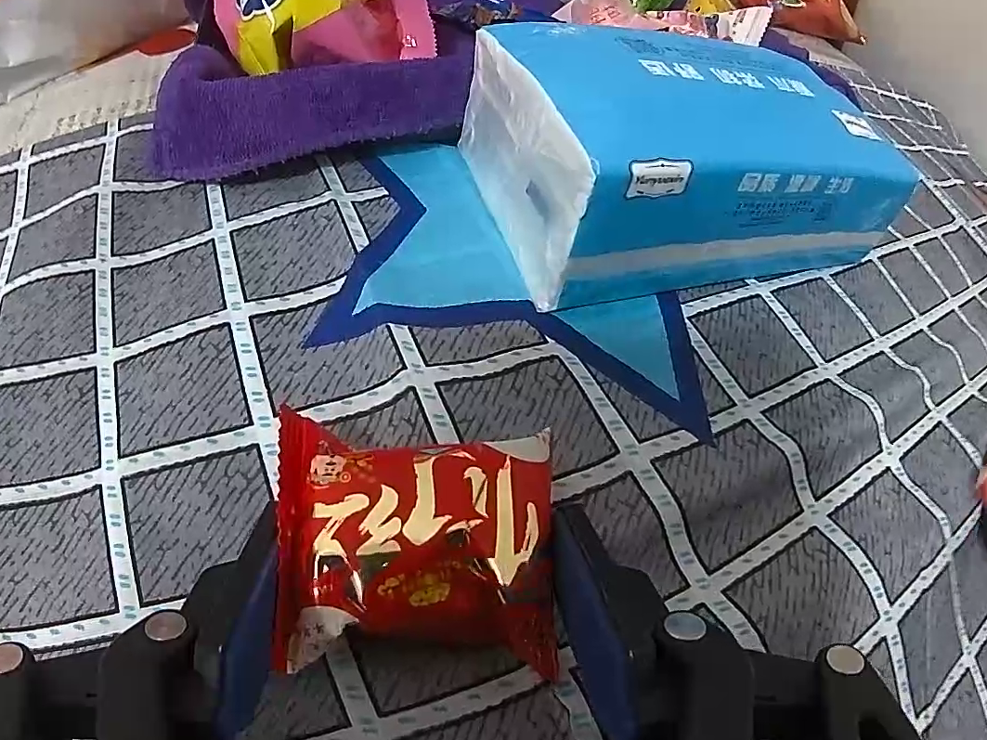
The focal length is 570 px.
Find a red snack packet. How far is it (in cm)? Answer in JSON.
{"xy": [395, 540], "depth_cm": 9.8}
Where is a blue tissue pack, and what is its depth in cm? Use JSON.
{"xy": [631, 163], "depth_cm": 12.1}
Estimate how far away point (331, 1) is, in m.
0.177
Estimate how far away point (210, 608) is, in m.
0.079
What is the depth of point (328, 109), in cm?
17.8
